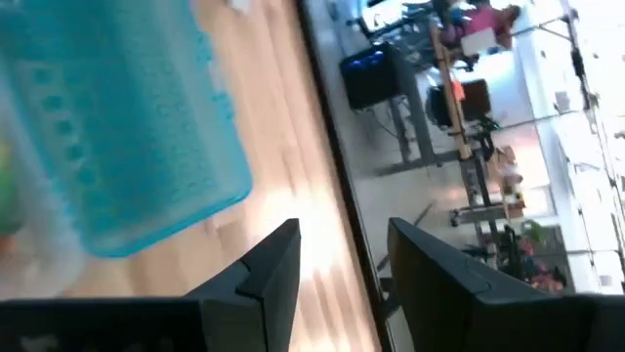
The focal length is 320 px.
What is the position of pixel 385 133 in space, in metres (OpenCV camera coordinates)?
(0.796, -0.507, 3.685)

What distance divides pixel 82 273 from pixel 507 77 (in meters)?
4.27

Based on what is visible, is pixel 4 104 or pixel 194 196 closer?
pixel 4 104

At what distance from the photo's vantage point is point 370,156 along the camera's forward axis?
318.8cm

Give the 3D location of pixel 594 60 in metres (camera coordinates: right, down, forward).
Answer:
(2.914, -1.229, 3.316)

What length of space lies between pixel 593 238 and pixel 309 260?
4.52 metres

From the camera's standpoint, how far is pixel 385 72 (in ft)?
9.17

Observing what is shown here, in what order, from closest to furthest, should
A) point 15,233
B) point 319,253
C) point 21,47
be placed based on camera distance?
point 15,233 < point 21,47 < point 319,253

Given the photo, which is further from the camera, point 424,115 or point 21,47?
point 424,115

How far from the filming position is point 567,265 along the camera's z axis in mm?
3718

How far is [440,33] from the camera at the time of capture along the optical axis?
3.01 metres

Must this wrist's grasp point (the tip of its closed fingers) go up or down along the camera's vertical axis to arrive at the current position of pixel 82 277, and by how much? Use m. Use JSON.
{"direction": "down", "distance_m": 0.045}

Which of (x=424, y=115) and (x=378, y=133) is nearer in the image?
(x=424, y=115)

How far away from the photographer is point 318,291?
43.0 cm

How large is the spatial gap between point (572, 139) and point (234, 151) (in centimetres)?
436.2

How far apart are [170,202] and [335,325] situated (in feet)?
0.99

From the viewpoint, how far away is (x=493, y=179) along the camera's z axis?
3840mm

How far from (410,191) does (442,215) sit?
70.6 cm

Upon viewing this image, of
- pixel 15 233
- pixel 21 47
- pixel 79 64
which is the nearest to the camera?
pixel 15 233

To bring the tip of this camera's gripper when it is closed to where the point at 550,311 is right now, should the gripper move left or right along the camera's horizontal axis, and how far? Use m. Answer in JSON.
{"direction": "right", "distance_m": 0.021}

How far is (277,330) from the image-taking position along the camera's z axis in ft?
0.23

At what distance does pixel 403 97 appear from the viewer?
298.0 cm

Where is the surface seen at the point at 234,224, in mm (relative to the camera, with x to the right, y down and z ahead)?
(-82, 47, 323)

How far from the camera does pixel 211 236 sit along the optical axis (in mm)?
296

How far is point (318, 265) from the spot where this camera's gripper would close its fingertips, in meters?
0.35

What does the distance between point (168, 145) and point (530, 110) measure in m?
4.24

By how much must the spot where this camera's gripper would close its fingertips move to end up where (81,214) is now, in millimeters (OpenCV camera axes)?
(-165, 6, 99)
